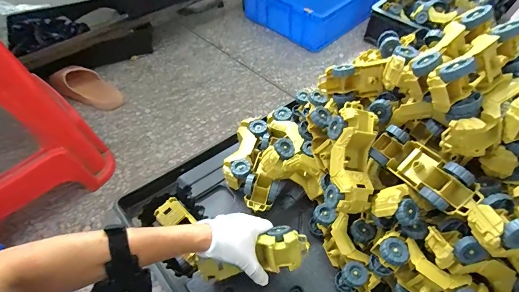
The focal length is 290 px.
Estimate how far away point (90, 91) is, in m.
0.97
